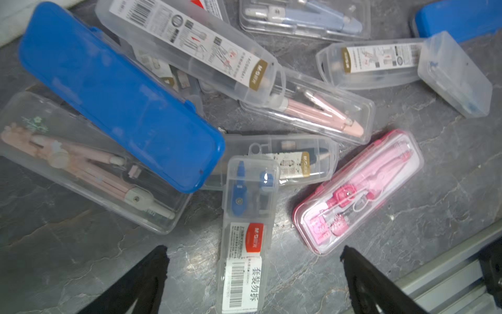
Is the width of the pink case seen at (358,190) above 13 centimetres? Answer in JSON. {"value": false}
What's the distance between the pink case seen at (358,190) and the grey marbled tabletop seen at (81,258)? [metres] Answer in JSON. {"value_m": 0.247}
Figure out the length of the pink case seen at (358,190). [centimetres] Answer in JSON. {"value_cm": 15.8}
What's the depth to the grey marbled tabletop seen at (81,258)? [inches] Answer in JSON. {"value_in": 5.5}
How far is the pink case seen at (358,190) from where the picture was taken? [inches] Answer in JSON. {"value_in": 6.8}
